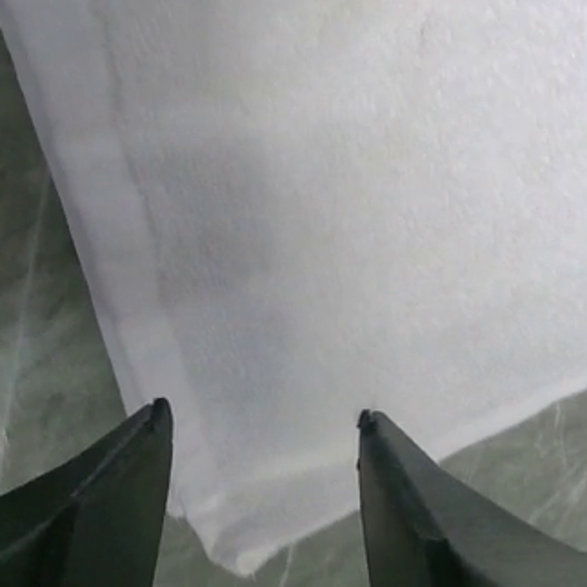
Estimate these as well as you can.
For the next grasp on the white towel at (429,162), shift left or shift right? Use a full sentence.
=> In the photo, the white towel is found to the right of the gripper.
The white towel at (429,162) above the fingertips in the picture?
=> Yes.
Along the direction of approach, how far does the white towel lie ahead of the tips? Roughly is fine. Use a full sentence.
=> The remaining forward travel before the fingers are even with the white towel is 85 millimeters.
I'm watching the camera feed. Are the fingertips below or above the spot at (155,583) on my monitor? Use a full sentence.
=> In the photo, the fingertips are above the spot at (155,583).
